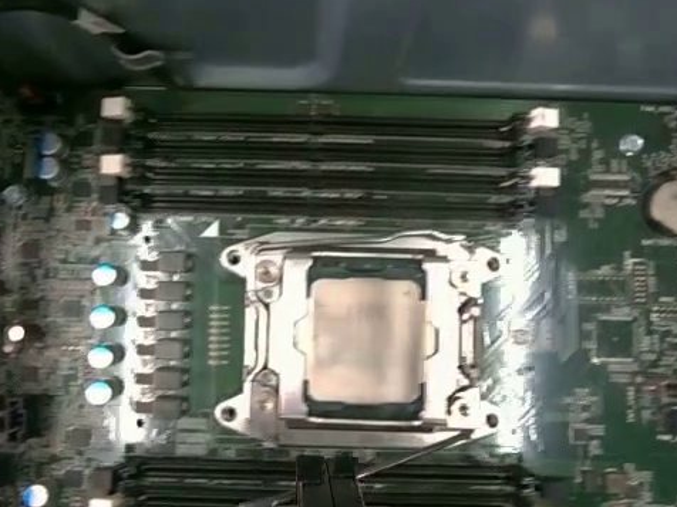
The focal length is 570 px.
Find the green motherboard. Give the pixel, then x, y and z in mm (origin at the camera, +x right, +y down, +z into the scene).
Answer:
(616,345), at (101, 34, 212)

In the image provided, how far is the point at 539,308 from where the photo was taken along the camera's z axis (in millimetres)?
210

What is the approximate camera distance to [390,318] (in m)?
0.198

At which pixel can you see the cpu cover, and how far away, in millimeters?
(462, 345), 201 millimeters

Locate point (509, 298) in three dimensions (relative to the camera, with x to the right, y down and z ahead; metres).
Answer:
(0.062, 0.017, 0.210)

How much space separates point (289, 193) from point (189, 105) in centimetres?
4.9

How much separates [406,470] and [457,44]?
0.144 meters

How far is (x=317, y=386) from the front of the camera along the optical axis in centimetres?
19.4

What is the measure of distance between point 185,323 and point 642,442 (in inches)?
6.66

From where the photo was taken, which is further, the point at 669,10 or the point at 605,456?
the point at 605,456

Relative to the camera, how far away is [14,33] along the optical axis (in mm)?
165

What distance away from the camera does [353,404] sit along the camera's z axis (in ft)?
0.642

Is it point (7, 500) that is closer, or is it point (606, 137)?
point (7, 500)

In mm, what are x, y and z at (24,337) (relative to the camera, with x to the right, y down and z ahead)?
(-108, 29, 185)

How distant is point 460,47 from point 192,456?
6.47 inches

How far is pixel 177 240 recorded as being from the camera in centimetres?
20.2

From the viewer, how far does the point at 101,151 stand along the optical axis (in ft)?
0.661

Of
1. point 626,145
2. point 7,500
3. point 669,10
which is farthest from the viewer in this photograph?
point 626,145

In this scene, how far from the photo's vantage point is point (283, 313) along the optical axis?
0.197 meters
